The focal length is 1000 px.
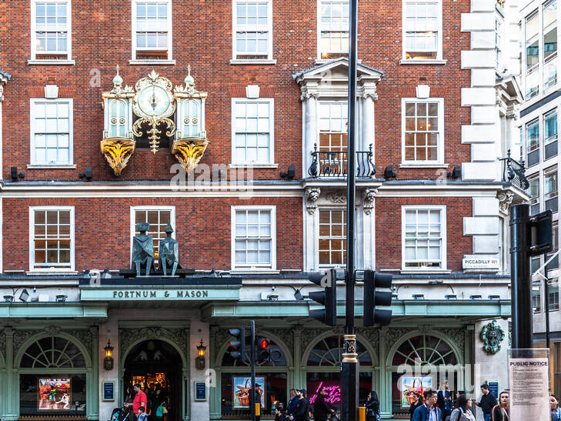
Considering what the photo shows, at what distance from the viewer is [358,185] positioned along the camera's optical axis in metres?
31.1

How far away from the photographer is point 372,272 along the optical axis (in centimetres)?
1845

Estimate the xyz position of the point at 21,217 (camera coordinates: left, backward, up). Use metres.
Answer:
(8.01, -30.60, -0.21)

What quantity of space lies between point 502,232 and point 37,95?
16049 millimetres

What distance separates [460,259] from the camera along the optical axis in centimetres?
3212

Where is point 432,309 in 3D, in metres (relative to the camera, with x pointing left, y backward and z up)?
(-4.53, -30.21, -2.96)

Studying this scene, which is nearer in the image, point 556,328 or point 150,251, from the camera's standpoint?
point 150,251

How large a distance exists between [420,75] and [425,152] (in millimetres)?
2448

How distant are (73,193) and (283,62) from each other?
7.82m

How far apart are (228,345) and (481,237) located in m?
8.95

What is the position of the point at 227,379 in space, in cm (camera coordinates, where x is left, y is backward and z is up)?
(167, -3137, -529)

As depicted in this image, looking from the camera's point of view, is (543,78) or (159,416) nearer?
(159,416)

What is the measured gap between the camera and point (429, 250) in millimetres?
32017

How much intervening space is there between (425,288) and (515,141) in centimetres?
890

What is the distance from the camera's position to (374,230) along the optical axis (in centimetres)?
3173

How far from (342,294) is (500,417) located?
3.79 m

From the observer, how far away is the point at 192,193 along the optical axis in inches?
1230

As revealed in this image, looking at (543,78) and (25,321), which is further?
(543,78)

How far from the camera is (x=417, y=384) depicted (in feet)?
105

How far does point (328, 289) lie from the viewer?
1890cm

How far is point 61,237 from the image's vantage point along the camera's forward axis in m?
30.8
